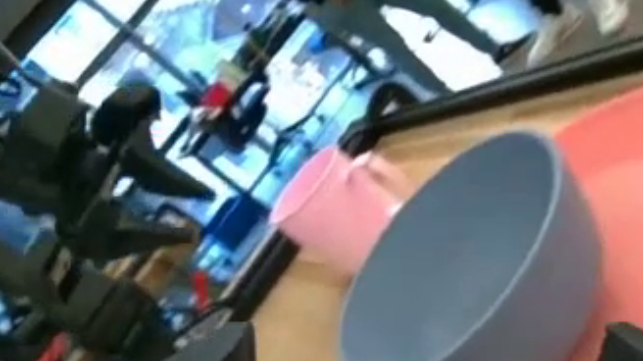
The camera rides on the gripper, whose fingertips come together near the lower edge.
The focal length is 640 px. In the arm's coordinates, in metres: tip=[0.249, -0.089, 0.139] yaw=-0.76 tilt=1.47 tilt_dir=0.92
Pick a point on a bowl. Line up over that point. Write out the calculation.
Bowl: pixel (473, 293)
Where the gripper would land: below the picture
Gap right in the picture ≈ -0.074 m
Gap up in the picture ≈ 0.235 m
Picture right, in the arm's axes = (cos(yaw), sin(yaw)) = (cos(-0.76), sin(-0.76)) = (0.725, -0.689)
Picture up, in the arm's axes = (-sin(yaw), cos(yaw)) = (0.689, 0.725)
Move = gap right × picture right + gap up × picture up = -0.074 × (0.725, -0.689) + 0.235 × (0.689, 0.725) = (0.108, 0.221) m
Goal = tip + move = (0.249, -0.089) + (0.108, 0.221) = (0.357, 0.132) m
Length of the move = √(0.108² + 0.221²) = 0.246 m
Already lined up (within 0.02 m)? 0.246 ≥ 0.02, so no
